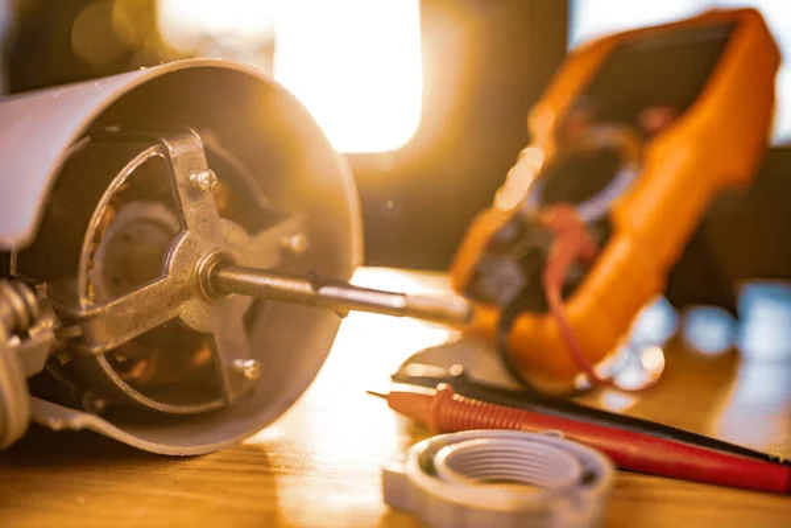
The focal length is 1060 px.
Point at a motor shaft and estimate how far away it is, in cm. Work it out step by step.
Position in the image: (334, 295)
Endpoints: (212, 276), (471, 316)
Apparent span = √((471 − 212)² + (316 − 276)²) = 262 px
True span ≈ 7.1 cm
Depth = focal length × true span / apparent span = 1060 × 7.1 / 262 = 28.7 cm
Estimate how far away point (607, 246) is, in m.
0.38
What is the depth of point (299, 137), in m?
0.31
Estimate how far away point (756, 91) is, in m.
0.41
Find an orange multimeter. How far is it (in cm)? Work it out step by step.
Position in the image: (617, 184)
Endpoints: (501, 350), (746, 9)
Apparent span = √((746 − 501)² + (350 − 9)²) = 420 px
True span ≈ 16.3 cm
Depth = focal length × true span / apparent span = 1060 × 16.3 / 420 = 41.1 cm
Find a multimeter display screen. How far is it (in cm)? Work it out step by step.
Position in the image: (655, 73)
Endpoints: (585, 104), (732, 29)
Apparent span = √((732 − 585)² + (104 − 29)²) = 165 px
True span ≈ 7.0 cm
Depth = focal length × true span / apparent span = 1060 × 7.0 / 165 = 45.0 cm
